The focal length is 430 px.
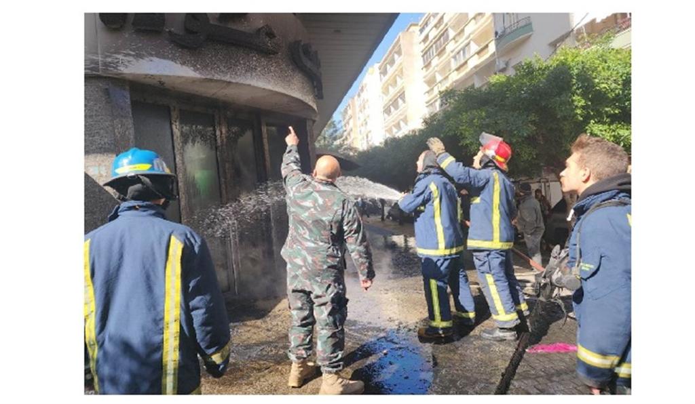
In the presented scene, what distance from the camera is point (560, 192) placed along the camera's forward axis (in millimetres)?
9352

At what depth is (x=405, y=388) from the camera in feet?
9.91

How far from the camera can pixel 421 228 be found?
12.8 ft

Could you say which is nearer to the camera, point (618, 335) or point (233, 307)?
point (618, 335)

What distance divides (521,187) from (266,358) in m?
5.21

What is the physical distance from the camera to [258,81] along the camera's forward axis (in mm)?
4711

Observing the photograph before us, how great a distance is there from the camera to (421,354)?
3.54 m

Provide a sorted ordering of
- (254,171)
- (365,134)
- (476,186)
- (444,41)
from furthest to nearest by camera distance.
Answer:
(365,134), (444,41), (254,171), (476,186)

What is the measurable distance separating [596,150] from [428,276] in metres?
2.09

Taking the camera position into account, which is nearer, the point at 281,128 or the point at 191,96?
the point at 191,96

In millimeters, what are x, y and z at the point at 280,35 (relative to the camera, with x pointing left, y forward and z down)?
(781, 5012, -1946)

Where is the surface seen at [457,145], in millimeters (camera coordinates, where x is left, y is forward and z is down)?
(-2855, 11109, -1467)

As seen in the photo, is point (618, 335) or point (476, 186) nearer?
point (618, 335)

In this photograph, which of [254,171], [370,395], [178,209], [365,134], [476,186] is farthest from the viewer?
[365,134]

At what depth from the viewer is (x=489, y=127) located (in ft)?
26.9

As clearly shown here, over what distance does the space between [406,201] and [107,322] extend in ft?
8.44

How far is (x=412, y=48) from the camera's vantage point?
18.9 m

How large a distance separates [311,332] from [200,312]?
1.32 m

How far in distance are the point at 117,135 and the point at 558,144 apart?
287 inches

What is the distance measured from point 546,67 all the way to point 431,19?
2605mm

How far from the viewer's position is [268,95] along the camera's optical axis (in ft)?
16.6

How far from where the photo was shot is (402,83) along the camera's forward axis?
2008cm

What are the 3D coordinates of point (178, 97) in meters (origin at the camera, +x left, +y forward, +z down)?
(1.87, 4.77, -1.16)
